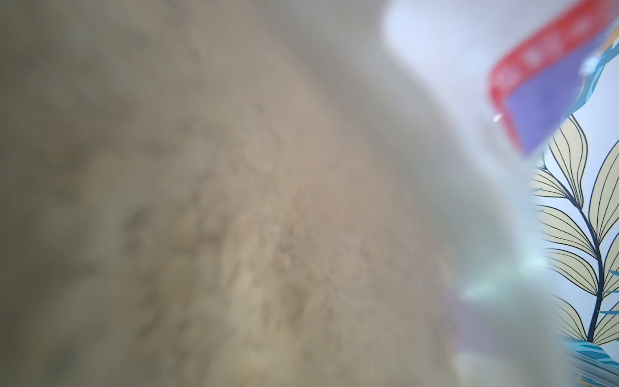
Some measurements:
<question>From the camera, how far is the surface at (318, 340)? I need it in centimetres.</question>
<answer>7.0 cm</answer>
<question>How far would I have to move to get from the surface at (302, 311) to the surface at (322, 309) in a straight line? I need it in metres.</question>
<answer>0.011 m</answer>
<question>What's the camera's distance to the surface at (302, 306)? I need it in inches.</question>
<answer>3.8 in</answer>
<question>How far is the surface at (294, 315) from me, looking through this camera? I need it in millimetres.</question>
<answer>94 mm</answer>
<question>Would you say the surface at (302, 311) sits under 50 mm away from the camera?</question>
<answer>nope</answer>
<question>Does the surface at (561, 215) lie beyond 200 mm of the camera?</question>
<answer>yep</answer>
